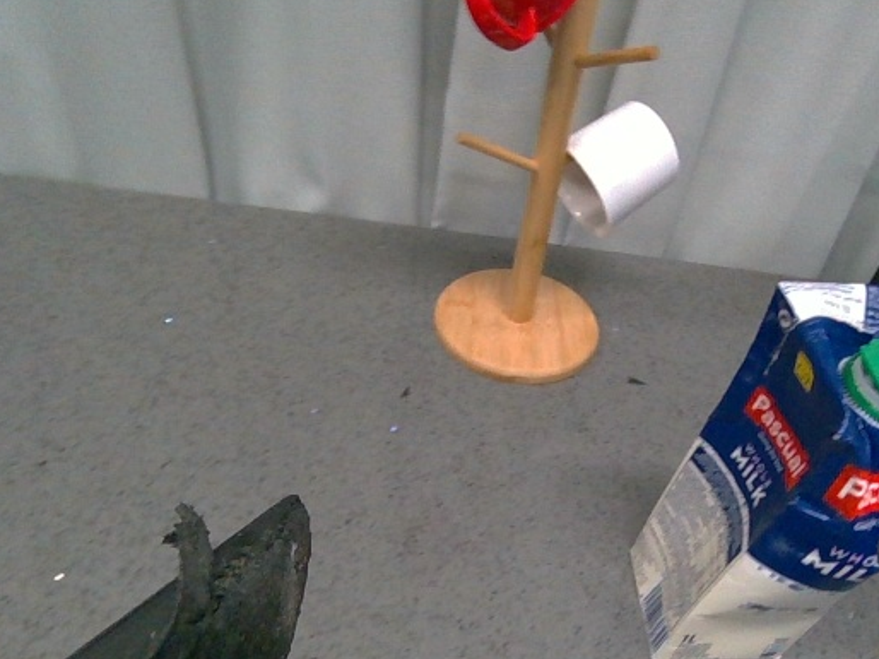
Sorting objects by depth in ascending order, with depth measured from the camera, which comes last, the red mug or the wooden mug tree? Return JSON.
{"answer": "the wooden mug tree"}
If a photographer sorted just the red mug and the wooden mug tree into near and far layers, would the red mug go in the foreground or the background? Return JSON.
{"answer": "the foreground"}
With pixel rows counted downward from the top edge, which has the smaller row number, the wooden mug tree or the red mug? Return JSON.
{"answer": "the red mug"}
